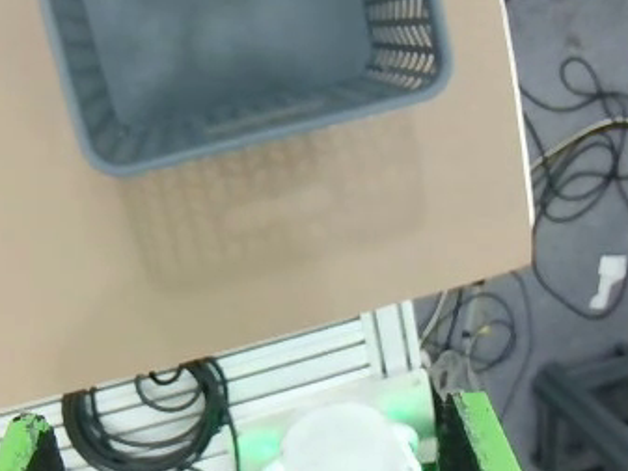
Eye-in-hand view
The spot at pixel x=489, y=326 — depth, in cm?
166.1 cm
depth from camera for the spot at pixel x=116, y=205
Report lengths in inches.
19.5 in
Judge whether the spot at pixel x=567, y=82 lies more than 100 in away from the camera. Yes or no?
no
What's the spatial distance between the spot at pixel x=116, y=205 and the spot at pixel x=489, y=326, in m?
1.331 m
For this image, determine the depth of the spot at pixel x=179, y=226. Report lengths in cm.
51.0 cm
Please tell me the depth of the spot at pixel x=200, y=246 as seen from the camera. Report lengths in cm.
51.8 cm
